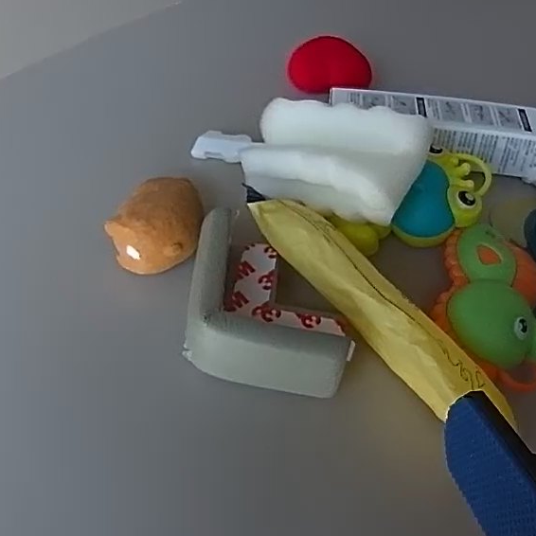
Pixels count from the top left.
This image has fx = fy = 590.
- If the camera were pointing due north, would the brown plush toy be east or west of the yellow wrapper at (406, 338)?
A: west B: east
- A
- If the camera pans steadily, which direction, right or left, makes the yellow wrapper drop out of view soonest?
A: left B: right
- A
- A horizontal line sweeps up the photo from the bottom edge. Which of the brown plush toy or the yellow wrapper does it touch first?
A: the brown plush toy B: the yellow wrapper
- B
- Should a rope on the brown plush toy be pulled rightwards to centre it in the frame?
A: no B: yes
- B
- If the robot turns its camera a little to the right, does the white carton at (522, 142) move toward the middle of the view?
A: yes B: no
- A
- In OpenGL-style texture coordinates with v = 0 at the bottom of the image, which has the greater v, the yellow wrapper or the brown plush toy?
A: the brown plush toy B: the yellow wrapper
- A
